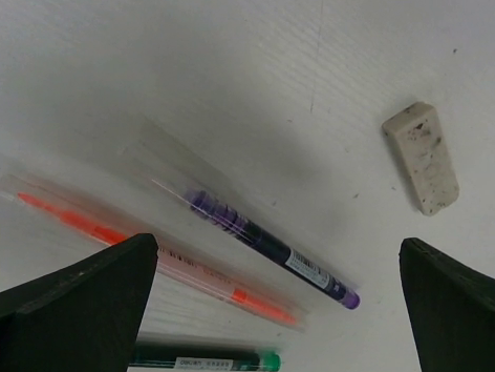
Not the length, the width: how wide is the white eraser at pixel (422, 157)? Give it in cm. Use a full sentence.
The white eraser at pixel (422, 157) is approximately 2.1 centimetres in width.
What's the distance to the dark green-capped pen at pixel (206, 362) from the camera position? Give it in cm. Use a full sentence.
By my estimate, the dark green-capped pen at pixel (206, 362) is 20.4 centimetres from the camera.
Tell me the distance between the purple pen at pixel (268, 243) and the dark green-capped pen at pixel (206, 362). Give it in cm. Use a full sentence.
The real-world distance between the purple pen at pixel (268, 243) and the dark green-capped pen at pixel (206, 362) is approximately 7.4 centimetres.
